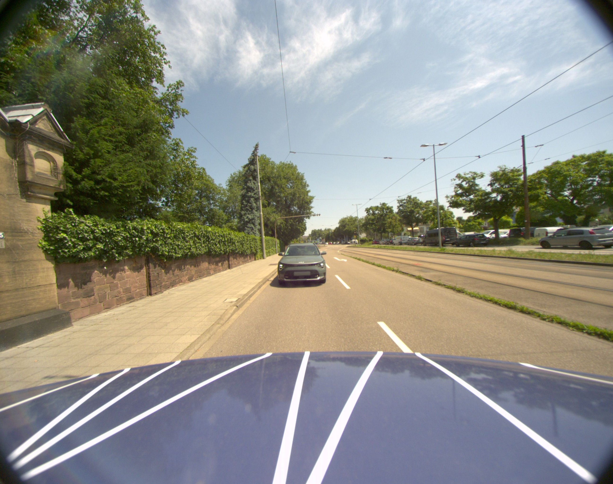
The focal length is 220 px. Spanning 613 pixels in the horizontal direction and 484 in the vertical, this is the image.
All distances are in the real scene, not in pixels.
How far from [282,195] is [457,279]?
3128 cm

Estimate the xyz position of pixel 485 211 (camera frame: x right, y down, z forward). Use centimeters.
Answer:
(2050, -381, 2485)

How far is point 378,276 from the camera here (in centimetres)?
959

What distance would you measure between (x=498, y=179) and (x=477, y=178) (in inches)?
116

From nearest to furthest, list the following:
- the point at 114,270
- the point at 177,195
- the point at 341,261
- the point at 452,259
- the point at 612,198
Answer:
the point at 114,270, the point at 177,195, the point at 452,259, the point at 341,261, the point at 612,198

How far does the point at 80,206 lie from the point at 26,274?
5.50ft

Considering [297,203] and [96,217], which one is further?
[297,203]

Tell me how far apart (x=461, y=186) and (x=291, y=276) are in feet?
100

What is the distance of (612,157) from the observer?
32.1 m

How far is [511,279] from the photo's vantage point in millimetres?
7132

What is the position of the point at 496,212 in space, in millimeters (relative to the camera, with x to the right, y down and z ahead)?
(21218, -3595, 24114)

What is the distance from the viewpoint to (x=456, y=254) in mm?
15618

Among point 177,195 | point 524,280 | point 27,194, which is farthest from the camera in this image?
point 177,195

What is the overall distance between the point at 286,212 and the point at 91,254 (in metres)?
34.1

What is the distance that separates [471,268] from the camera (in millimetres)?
9704

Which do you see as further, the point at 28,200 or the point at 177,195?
the point at 177,195

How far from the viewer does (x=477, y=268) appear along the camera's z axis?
953 cm

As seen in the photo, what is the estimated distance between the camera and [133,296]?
6083 millimetres

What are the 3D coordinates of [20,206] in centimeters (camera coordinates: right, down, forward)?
(-492, -65, 369)

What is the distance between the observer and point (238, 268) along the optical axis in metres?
15.0

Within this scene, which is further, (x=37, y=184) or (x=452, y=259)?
(x=452, y=259)

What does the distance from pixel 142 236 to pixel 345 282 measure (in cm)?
673

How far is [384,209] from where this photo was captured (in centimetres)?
6679
